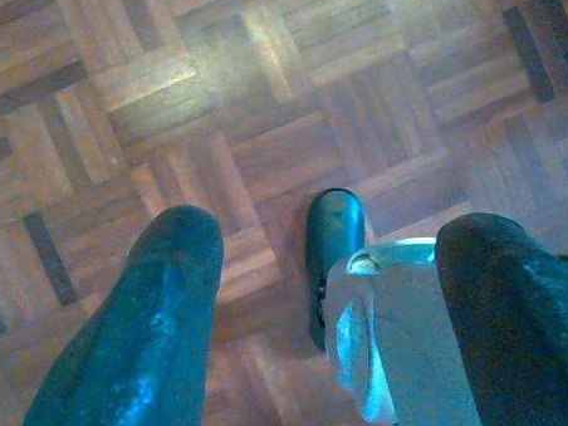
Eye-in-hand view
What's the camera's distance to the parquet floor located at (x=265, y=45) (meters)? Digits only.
0.648
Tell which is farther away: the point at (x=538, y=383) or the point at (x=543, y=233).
point at (x=543, y=233)
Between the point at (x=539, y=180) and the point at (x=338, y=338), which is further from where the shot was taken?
point at (x=539, y=180)
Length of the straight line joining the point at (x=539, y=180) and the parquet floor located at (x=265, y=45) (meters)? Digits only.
0.395
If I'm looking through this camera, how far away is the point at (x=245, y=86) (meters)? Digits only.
0.651
